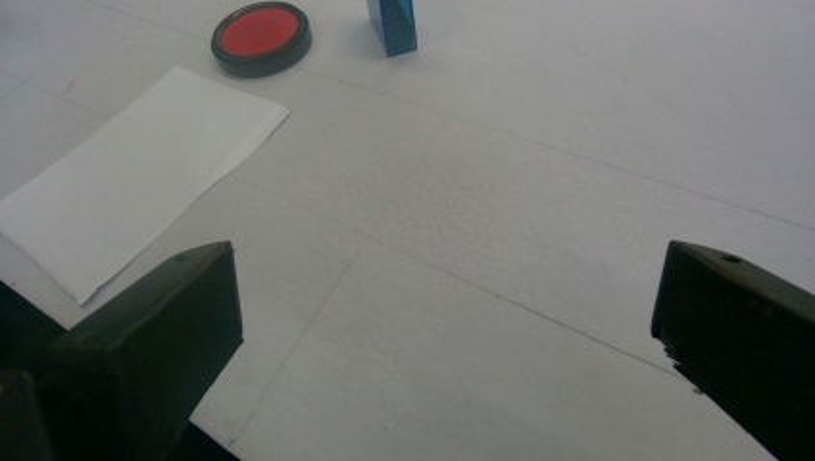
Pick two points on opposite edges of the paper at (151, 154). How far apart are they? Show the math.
True size ≈ 14.9 cm
Edge pixels: (33, 260), (227, 87)
Size in the image = √((227 - 33)² + (260 - 87)²) = 260 px
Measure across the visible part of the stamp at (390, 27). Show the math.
True size ≈ 2.5 cm
Edge pixels: (376, 29), (414, 24)
Size in the image = √((414 - 376)² + (29 - 24)²) = 38 px
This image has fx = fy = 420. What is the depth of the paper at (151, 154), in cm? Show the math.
Depth = focal length × true size / size in the image = 420 × 14.9 / 260 = 24.1 cm
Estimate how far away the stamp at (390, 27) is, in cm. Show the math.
Depth = focal length × true size / size in the image = 420 × 2.5 / 38 = 27.6 cm
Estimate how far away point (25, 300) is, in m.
0.219
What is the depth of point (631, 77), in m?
0.247
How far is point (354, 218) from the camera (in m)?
0.217
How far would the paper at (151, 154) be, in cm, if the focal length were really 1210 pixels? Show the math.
Depth = focal length × true size / size in the image = 1210 × 14.9 / 260 = 69.3 cm
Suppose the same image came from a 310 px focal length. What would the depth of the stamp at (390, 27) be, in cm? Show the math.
Depth = focal length × true size / size in the image = 310 × 2.5 / 38 = 20.4 cm
